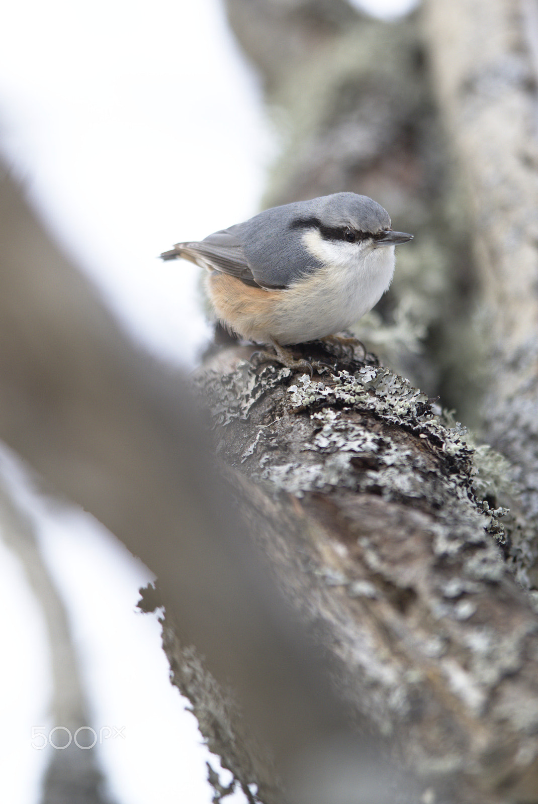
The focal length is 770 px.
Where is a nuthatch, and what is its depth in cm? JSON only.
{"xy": [298, 268], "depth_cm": 37.7}
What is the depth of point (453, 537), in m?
0.257
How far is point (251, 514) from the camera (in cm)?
27.3
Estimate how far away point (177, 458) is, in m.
0.237
